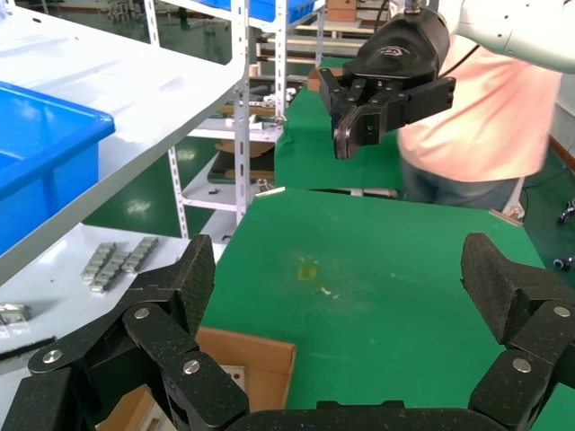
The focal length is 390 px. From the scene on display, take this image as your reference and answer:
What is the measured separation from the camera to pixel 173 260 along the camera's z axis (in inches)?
35.47

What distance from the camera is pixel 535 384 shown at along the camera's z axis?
0.077m

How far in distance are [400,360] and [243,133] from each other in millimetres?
518

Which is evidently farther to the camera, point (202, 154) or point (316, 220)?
point (202, 154)

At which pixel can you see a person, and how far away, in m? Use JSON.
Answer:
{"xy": [485, 118], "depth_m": 0.832}

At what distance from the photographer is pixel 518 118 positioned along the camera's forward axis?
82.3cm

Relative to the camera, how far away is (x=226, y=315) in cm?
60.7

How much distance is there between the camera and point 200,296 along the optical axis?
13.9 cm

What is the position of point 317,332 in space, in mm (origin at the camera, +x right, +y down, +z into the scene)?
(45, 175, 579)

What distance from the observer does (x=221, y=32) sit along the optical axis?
199.01 inches

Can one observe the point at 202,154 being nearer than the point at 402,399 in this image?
No

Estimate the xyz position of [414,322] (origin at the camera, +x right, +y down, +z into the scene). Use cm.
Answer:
(19.8, 16.7, 59.5)

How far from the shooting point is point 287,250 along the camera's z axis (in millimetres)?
742

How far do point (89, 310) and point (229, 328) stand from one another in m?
0.336

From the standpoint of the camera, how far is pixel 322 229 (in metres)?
0.803

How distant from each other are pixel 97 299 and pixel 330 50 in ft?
7.736

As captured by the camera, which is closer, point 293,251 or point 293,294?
point 293,294

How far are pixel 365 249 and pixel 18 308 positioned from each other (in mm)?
651
